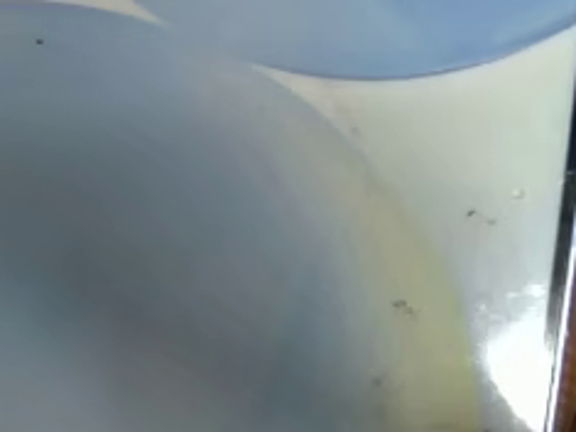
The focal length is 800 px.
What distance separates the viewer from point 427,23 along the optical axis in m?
0.074

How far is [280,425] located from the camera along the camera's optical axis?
0.084m

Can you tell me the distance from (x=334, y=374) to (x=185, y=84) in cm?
3.3

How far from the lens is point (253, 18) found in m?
0.072

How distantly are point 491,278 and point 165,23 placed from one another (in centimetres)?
4.0

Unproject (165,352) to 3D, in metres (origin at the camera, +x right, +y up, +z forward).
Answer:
(-0.013, -0.014, 0.080)

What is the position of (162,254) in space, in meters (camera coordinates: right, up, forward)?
(-0.012, -0.004, 0.077)

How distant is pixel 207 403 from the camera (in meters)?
0.082

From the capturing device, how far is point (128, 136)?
74 mm

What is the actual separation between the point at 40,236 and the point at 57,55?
17mm

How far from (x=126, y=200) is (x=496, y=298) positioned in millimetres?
38

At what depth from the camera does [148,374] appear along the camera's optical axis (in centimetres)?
8.0

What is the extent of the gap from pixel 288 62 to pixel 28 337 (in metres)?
0.037

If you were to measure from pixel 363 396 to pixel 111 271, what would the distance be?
30mm

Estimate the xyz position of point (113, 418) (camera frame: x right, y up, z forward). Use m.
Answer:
(-0.018, -0.021, 0.081)

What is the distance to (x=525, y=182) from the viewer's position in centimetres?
8.0

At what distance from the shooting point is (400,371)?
84mm

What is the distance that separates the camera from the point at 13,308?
0.250 feet
